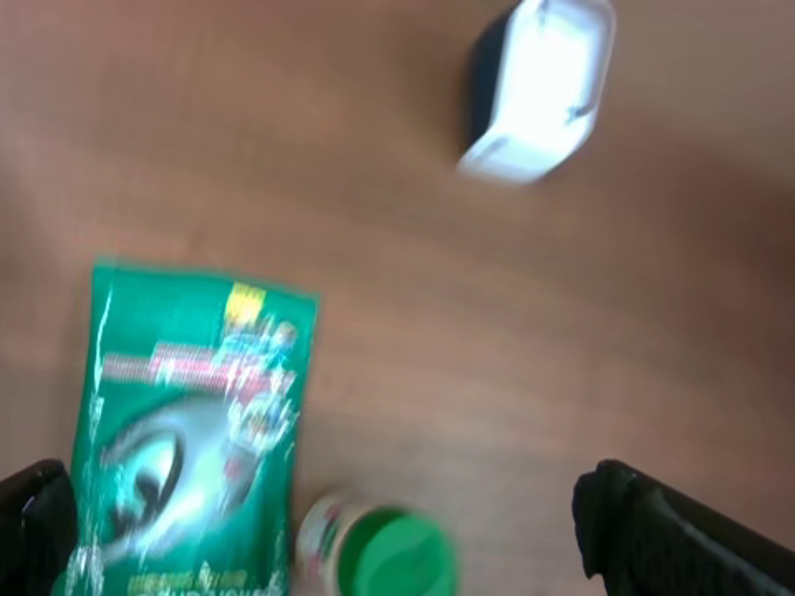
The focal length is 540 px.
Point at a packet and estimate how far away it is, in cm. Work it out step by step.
Position in the image: (197, 358)
Opposite edges: (77, 428), (293, 450)
Size in the image = sqrt((293 - 77)^2 + (450 - 428)^2) = 217 px
True size ≈ 12.0 cm
Distance from the camera = focal length * true size / size in the image = 540 * 12.0 / 217 = 29.9 cm
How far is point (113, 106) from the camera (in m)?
0.315
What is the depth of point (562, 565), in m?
0.421
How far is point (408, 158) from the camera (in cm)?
39.9
